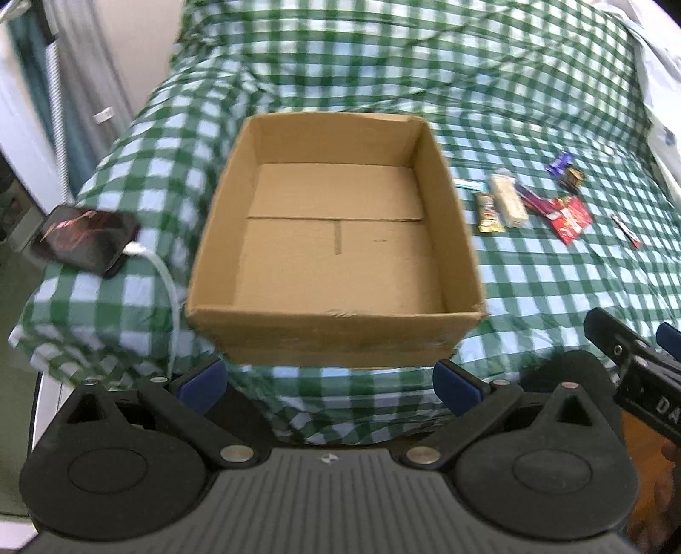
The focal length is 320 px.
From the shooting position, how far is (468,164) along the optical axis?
0.558 meters

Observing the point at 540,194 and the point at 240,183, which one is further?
the point at 540,194

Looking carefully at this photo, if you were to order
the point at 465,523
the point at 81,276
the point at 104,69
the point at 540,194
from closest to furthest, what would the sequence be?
1. the point at 465,523
2. the point at 81,276
3. the point at 540,194
4. the point at 104,69

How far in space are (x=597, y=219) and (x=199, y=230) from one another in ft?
2.447

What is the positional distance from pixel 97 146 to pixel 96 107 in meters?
0.113

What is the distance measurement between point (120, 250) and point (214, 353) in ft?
0.540

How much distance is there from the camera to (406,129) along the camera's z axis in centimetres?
44.9

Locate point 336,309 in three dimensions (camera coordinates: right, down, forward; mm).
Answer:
(6, 30, 374)

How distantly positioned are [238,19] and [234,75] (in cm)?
16.3

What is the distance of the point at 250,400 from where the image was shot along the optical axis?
1.202ft

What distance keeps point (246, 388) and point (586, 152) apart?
97.3 cm

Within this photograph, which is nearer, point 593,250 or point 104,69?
point 593,250

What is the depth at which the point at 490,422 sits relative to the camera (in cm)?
6.9

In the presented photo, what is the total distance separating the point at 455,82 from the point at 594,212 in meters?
0.429

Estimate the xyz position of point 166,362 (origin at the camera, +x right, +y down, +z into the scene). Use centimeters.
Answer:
(-18.0, 8.5, 30.3)

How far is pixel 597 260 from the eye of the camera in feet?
1.411

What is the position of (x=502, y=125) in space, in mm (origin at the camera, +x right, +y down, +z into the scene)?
(423, -391, 628)

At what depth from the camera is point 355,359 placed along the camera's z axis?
34.3cm

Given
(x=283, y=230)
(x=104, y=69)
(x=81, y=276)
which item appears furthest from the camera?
(x=104, y=69)

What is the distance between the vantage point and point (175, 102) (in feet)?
1.342

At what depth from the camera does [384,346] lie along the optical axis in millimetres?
314

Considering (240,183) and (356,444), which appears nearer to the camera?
(240,183)

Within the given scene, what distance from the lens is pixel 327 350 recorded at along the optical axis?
1.070ft
